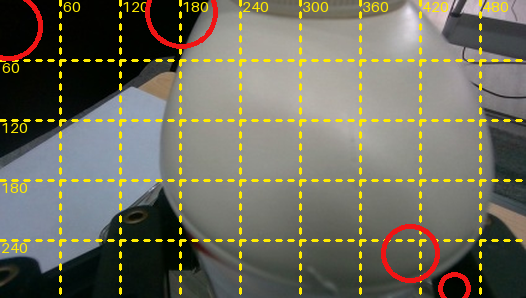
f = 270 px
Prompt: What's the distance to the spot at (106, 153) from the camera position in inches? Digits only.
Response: 14.3

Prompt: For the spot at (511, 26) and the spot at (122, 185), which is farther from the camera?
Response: spot at (511, 26)

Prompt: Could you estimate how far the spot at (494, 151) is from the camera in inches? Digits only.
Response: 47.0

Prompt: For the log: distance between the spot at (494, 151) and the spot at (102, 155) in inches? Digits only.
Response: 59.3

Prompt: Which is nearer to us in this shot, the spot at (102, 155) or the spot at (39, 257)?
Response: spot at (39, 257)

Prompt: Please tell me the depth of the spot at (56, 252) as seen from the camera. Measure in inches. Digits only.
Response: 10.9

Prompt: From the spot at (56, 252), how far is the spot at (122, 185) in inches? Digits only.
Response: 3.6

